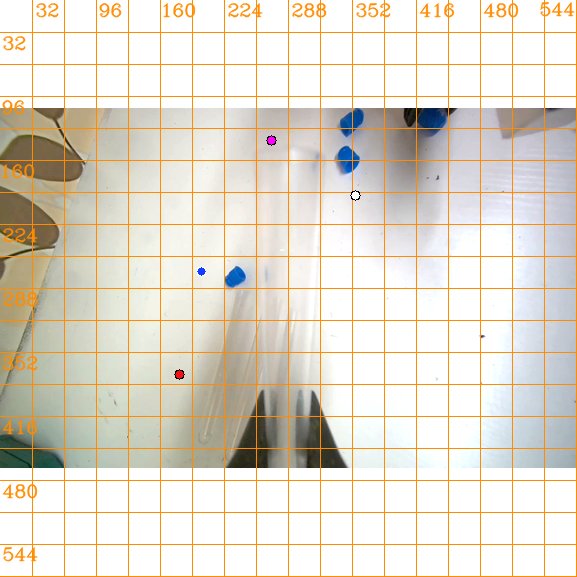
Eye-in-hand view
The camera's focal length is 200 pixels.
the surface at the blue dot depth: 0.25 meters
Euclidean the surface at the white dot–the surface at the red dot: 0.26 meters
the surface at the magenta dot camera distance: 0.24 meters
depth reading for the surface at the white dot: 0.20 meters
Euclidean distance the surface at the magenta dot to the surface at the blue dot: 0.17 meters
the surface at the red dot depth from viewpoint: 0.23 meters
